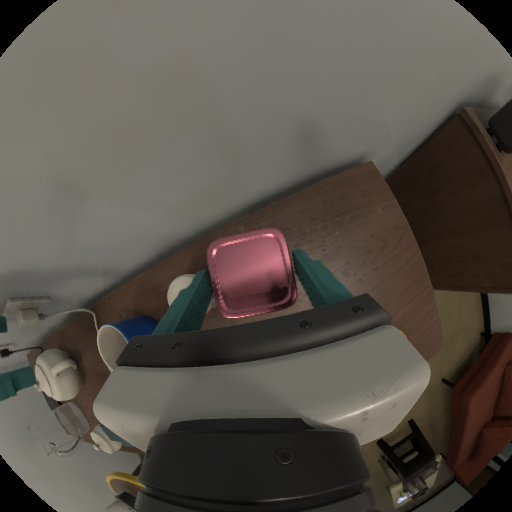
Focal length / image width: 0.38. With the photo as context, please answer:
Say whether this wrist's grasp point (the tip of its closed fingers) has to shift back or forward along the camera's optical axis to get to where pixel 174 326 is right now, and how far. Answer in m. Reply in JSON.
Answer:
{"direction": "back", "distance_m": 0.085}

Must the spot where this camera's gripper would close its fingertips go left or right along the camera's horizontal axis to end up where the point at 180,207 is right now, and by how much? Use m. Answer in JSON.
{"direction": "left", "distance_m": 0.081}

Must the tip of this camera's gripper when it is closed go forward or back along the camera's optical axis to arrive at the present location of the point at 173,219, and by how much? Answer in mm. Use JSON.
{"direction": "forward", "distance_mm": 38}

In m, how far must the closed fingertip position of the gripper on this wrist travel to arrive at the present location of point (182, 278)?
0.11

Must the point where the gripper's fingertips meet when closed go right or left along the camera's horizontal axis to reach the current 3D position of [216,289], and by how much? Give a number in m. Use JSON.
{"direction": "left", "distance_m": 0.032}

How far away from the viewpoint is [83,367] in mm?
302

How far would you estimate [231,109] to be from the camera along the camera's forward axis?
0.356 ft

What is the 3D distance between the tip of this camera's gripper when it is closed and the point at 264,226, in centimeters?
12.7

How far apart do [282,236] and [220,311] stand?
8.9 centimetres

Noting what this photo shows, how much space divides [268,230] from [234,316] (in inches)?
3.32

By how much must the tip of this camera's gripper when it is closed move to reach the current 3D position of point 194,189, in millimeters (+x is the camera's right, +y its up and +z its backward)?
(-59, 83, -2)

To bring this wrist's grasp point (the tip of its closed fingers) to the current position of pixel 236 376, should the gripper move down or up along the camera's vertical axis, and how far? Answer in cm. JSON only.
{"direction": "down", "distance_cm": 2.0}

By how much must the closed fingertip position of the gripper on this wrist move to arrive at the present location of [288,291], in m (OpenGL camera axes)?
(0.033, -0.017, 0.014)

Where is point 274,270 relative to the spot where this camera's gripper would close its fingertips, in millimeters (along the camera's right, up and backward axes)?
(21, 2, 11)

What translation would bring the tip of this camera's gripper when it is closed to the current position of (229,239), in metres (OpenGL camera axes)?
(-0.020, 0.030, 0.006)

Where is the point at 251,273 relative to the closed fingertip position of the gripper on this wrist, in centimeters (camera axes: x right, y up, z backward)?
(0.0, -0.1, 1.0)

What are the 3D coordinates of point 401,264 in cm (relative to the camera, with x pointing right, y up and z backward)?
(25.1, -1.5, -27.1)

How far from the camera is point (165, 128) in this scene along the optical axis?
9.8cm

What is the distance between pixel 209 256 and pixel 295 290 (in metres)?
0.09

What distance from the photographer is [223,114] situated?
0.361 feet
